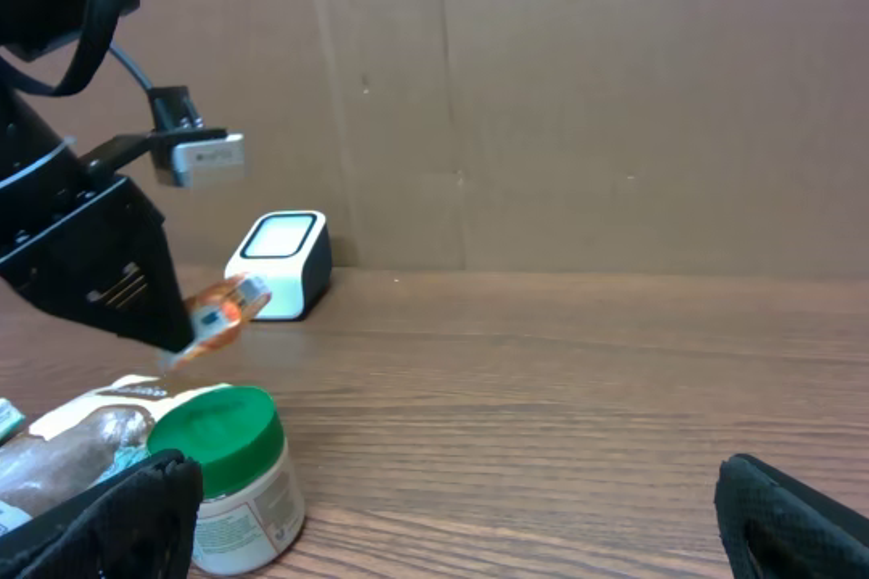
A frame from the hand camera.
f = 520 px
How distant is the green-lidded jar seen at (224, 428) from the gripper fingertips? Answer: 22.5 centimeters
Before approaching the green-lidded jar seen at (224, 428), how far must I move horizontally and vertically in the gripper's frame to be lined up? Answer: left 13.0 centimeters, then down 11.1 centimeters
